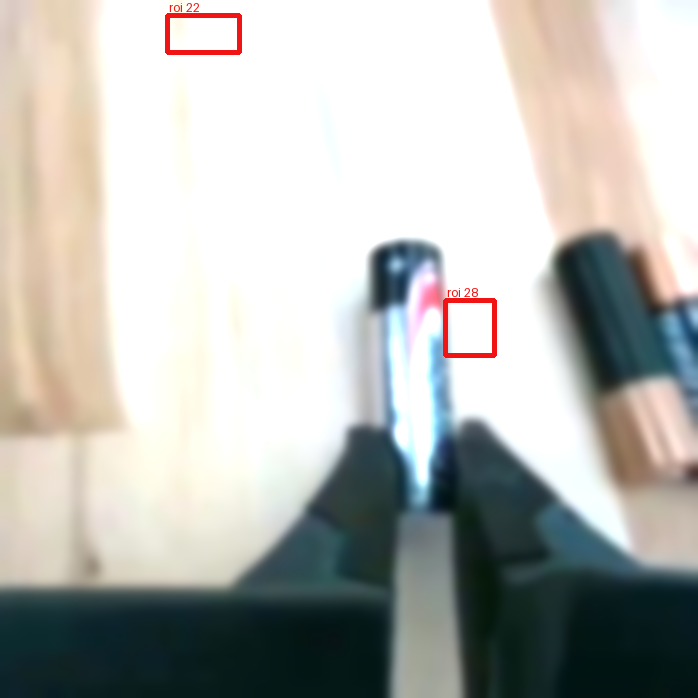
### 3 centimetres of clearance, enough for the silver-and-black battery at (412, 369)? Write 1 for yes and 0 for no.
1

